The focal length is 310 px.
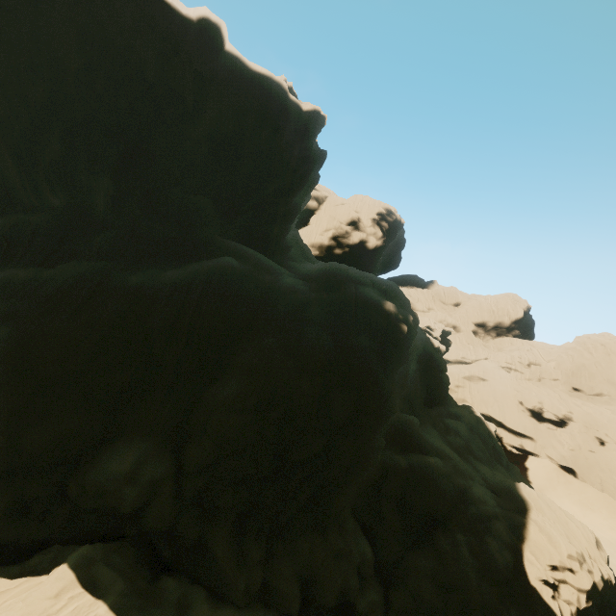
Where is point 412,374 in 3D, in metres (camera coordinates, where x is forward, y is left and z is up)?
(34.94, -11.85, -7.59)

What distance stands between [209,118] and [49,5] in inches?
456

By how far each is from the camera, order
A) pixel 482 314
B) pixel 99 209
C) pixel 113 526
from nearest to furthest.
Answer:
pixel 113 526, pixel 99 209, pixel 482 314

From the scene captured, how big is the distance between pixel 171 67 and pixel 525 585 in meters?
43.1

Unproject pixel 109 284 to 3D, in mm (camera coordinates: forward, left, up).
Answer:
(22781, 14701, 1744)

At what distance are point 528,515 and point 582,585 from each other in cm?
422

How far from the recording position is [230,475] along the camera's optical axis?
59.0 ft

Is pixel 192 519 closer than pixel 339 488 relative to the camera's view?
Yes

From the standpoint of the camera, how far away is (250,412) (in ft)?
63.3

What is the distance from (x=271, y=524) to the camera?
19.7m

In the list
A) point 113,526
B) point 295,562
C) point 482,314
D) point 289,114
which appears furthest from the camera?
point 482,314

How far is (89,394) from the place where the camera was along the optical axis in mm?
19078

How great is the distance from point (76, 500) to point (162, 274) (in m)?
15.0

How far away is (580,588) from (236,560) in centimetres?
2104

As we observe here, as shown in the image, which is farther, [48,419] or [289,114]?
[289,114]

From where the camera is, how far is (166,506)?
16.8 m

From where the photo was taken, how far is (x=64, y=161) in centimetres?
2239

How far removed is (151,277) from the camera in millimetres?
23766

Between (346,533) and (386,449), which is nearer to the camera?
(346,533)

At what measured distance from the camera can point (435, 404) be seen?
40312 mm

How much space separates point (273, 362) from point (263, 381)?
1.47 m

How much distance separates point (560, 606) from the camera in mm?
18297

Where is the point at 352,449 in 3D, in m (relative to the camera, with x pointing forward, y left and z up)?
(20.38, -2.96, -9.39)
